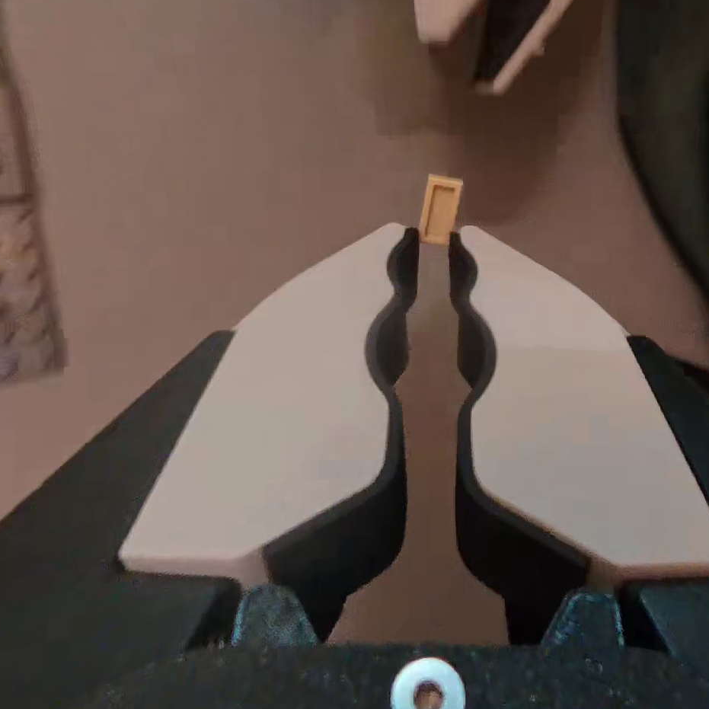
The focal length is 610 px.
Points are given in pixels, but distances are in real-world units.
measured distance the spot at pixel (456, 384) to the spot at pixel (199, 302) ... 9.2 centimetres.
line length the spot at pixel (431, 491) to the spot at pixel (608, 346) ... 13.5 centimetres.
straight-line distance the spot at pixel (487, 642) to the spot at pixel (662, 425) ... 16.5 centimetres.
